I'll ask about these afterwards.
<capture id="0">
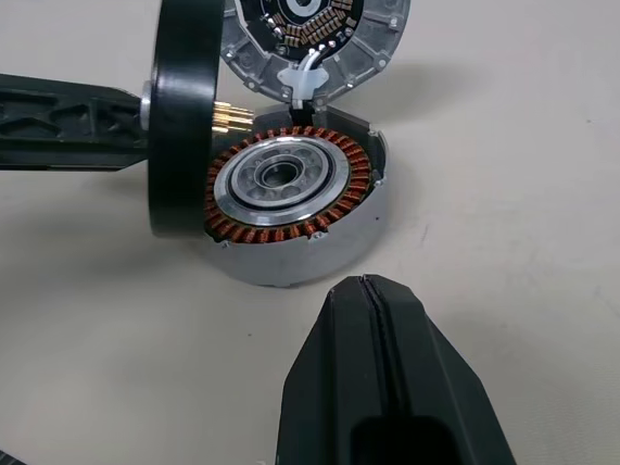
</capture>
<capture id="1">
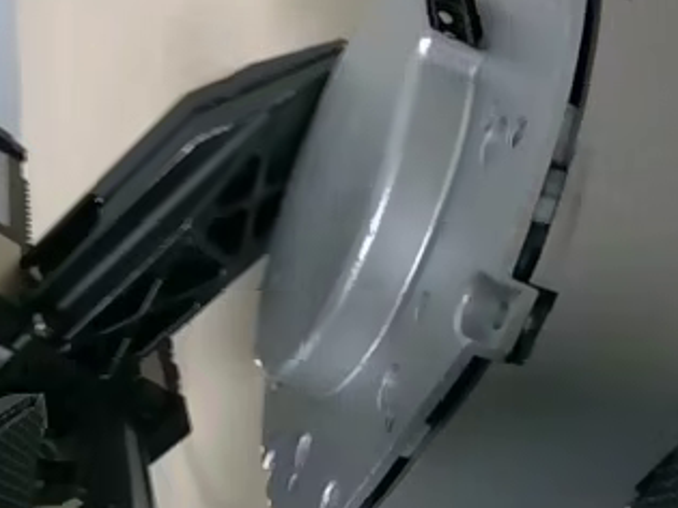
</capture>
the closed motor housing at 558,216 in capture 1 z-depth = 0.075 meters
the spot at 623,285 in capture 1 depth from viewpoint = 0.079 meters
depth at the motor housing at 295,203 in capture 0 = 0.175 meters
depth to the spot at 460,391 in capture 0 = 0.064 meters
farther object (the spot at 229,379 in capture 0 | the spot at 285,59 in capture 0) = The spot at 285,59 in capture 0
